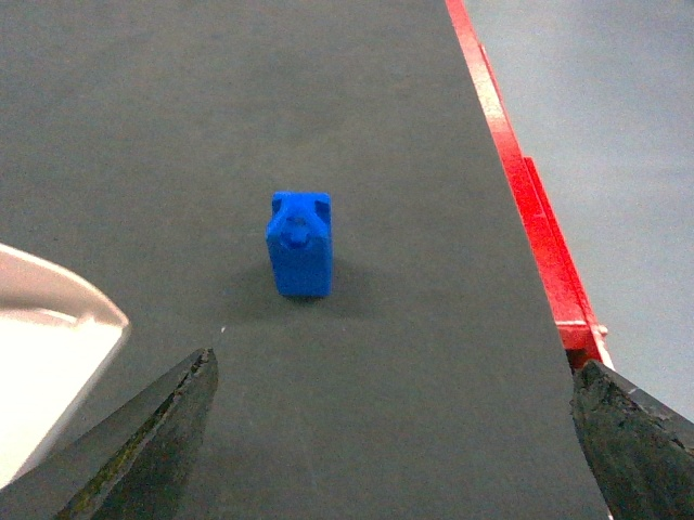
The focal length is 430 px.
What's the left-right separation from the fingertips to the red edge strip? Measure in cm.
Right by 17.4 centimeters.

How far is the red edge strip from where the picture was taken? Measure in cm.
35.7 centimeters.

